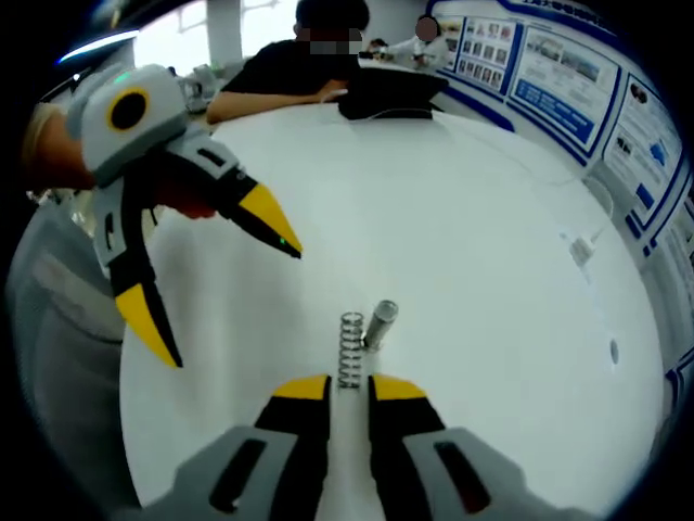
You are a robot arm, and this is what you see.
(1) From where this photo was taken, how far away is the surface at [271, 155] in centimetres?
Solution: About 29.3 cm.
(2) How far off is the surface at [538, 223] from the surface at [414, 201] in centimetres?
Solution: About 21.3 cm.
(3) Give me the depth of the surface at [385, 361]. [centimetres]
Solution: About 14.7 cm.
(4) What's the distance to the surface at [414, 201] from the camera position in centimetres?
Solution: About 24.6 cm.
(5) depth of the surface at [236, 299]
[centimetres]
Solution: About 16.6 cm.
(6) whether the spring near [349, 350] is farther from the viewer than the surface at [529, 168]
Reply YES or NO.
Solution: NO.
